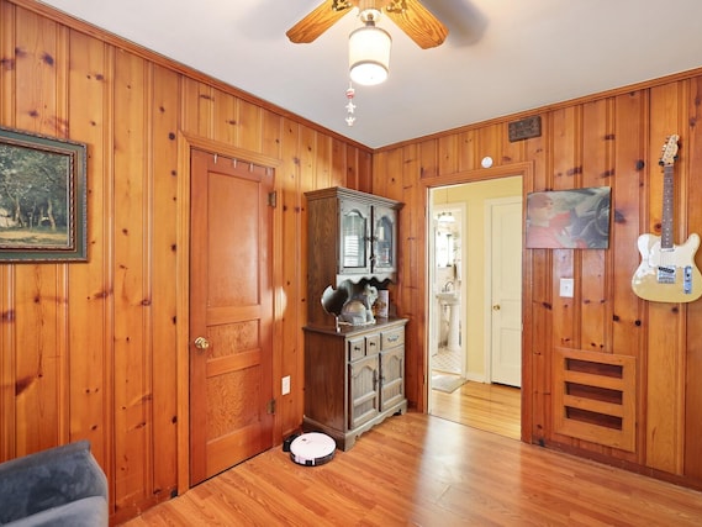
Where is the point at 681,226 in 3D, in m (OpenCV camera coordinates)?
(2.09, -0.23, 2.22)

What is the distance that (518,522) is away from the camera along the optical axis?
193 cm

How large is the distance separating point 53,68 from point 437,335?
5206 millimetres

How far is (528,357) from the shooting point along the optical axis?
2.79 m

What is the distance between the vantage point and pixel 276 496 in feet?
7.18

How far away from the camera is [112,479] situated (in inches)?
77.4

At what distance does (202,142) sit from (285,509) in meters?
2.26

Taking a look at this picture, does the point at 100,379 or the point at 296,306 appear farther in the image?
the point at 296,306

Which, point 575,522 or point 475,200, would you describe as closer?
point 575,522

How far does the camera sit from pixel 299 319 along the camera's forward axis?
2.99 metres

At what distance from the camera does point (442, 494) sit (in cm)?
218

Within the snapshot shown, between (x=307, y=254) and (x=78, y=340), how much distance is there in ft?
5.33

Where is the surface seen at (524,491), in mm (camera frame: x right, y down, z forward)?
(1070, 1402, 2188)

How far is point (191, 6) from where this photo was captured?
5.57 feet

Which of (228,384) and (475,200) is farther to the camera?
(475,200)

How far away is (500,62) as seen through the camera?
2.11 metres

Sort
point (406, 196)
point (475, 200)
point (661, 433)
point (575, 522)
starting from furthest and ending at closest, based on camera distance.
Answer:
point (475, 200) → point (406, 196) → point (661, 433) → point (575, 522)

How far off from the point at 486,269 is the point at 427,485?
263 cm

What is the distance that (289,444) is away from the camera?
2.72 m

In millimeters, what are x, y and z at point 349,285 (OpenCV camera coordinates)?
(-8, 203, 3305)

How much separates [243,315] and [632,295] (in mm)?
2658

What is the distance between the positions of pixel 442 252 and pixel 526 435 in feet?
11.7

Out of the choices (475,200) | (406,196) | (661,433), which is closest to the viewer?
(661,433)
